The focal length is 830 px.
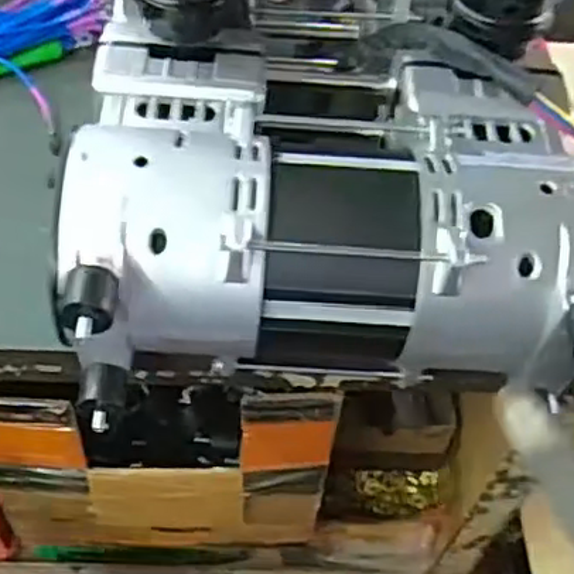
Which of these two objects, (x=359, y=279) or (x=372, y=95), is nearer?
(x=359, y=279)

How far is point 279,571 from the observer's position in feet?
2.866

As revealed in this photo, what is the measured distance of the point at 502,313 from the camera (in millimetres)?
444

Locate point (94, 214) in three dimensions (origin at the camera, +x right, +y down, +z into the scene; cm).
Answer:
(-9.7, -3.7, 41.2)

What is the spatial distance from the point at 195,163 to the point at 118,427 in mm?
296

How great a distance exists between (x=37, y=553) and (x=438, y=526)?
401mm

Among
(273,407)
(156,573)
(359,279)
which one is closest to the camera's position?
(359,279)

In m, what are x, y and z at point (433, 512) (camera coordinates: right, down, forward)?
(0.144, 0.224, 0.838)

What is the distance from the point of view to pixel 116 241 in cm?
41.2

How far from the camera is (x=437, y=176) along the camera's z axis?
44.1 cm

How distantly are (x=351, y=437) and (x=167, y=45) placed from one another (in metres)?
0.440

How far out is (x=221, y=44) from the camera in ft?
1.673

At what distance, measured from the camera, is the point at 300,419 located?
1.942ft

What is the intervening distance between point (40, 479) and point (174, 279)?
330 millimetres

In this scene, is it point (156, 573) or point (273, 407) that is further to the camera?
point (156, 573)

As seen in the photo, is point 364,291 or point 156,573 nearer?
point 364,291

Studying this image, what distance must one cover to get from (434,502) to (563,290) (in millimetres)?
465

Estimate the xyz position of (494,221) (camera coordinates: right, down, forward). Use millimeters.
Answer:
(105, -34, 431)

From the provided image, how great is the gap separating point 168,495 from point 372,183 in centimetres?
34.0

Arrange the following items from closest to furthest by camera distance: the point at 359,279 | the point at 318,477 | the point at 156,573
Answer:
the point at 359,279, the point at 318,477, the point at 156,573

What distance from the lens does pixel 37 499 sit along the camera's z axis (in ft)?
2.243

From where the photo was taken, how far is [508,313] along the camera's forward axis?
17.46 inches

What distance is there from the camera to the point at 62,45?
65.0cm
